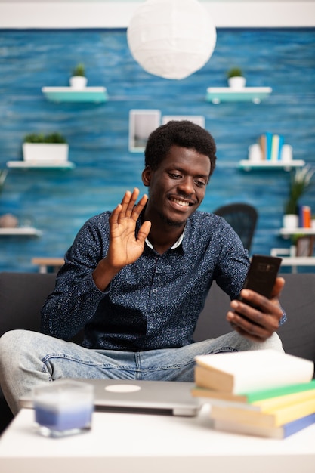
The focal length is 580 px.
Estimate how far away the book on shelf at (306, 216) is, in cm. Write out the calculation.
Opposite edges: (305, 205), (305, 228)
Real size: about 19.3 cm
Size in the image = 228 - 205 = 23 px
Depth = focal length * real size / size in the image = 580 * 19.3 / 23 = 486.7 cm
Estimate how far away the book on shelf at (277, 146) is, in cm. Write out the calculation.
Opposite edges: (278, 134), (276, 160)
Real size: about 22.1 cm
Size in the image = sqrt((278 - 276)^2 + (160 - 134)^2) = 26 px
Depth = focal length * real size / size in the image = 580 * 22.1 / 26 = 493.0 cm
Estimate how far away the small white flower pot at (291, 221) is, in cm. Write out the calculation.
Opposite edges: (282, 221), (298, 221)
Real size: about 13.7 cm
Size in the image = 298 - 282 = 16 px
Depth = focal length * real size / size in the image = 580 * 13.7 / 16 = 496.6 cm
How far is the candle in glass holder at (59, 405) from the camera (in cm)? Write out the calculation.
Opposite edges: (33, 408), (93, 408)
Real size: about 8.7 cm
Size in the image = 93 - 33 = 60 px
Depth = focal length * real size / size in the image = 580 * 8.7 / 60 = 84.1 cm
